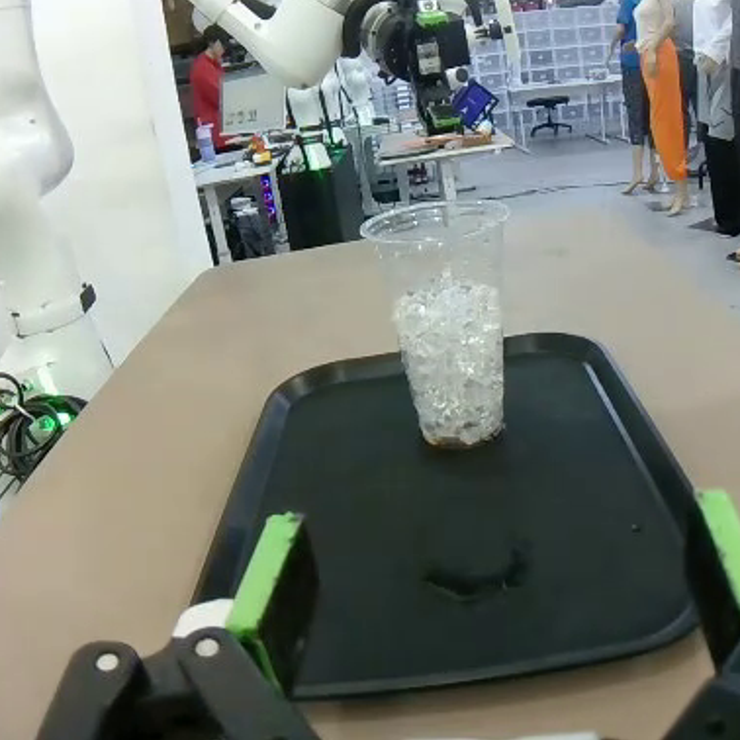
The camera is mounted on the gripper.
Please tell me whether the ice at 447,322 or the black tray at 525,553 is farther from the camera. The ice is further away.
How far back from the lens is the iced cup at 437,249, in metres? It's roughly 0.40 metres from the lens.
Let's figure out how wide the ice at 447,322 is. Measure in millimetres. 60 millimetres wide.
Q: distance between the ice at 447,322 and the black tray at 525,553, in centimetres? Straight line: 14 centimetres.
